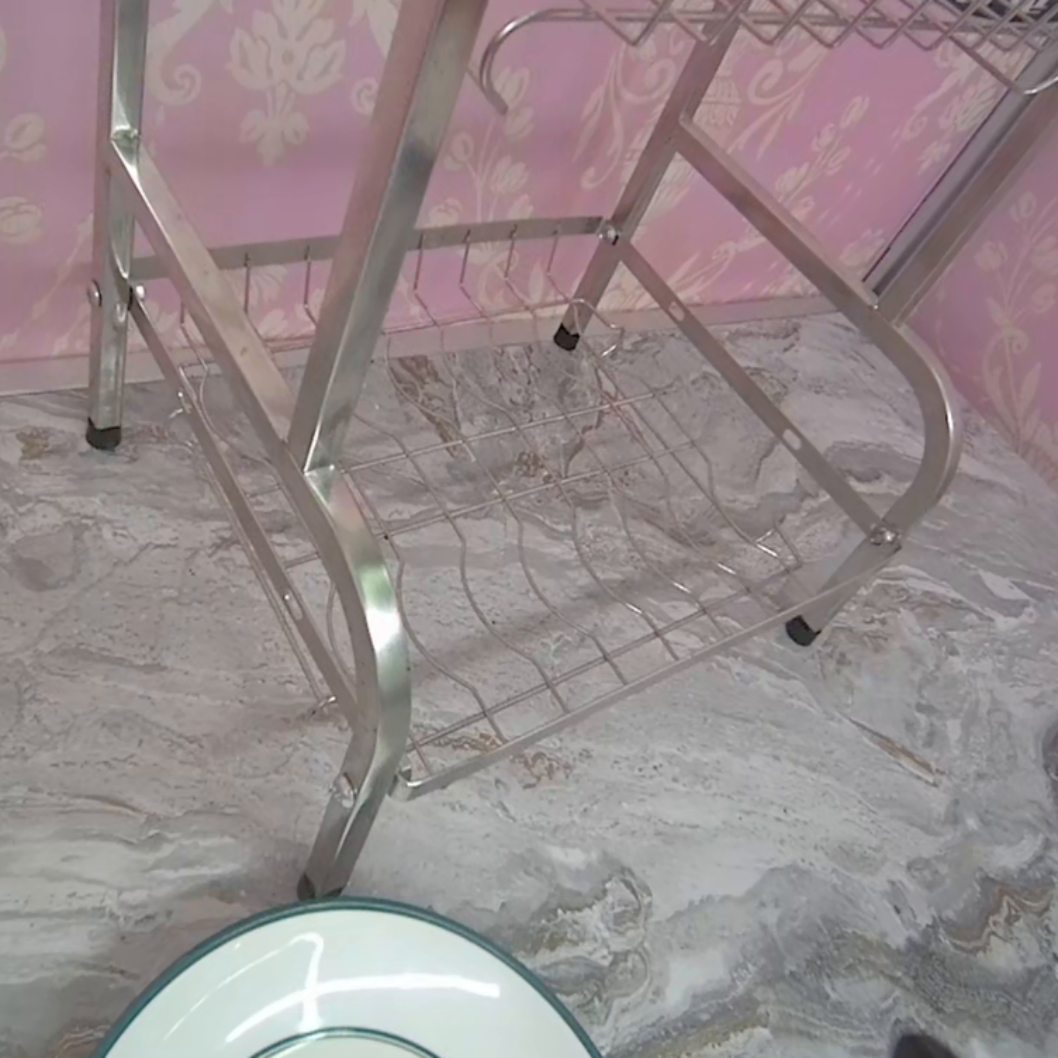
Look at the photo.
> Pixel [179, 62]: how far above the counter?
13.7 centimeters
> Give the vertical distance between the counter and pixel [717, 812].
0.0 centimeters
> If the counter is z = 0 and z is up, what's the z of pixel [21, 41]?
14.1 centimeters
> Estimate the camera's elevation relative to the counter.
34.7 centimeters
